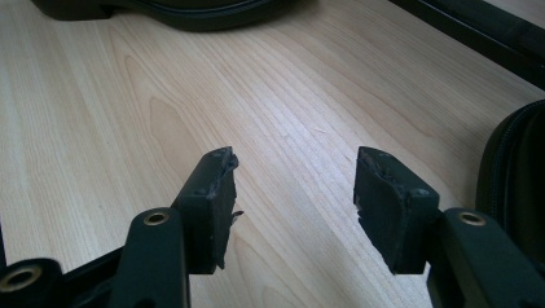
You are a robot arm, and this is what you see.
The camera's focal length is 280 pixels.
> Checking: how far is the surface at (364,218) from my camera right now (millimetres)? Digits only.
95
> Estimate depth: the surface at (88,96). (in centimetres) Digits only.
22.7
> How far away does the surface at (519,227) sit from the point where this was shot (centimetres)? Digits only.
11.4
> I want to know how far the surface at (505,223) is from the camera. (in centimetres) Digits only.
12.0
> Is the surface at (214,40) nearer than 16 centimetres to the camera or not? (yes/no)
no
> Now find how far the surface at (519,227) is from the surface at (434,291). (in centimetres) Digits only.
7.8
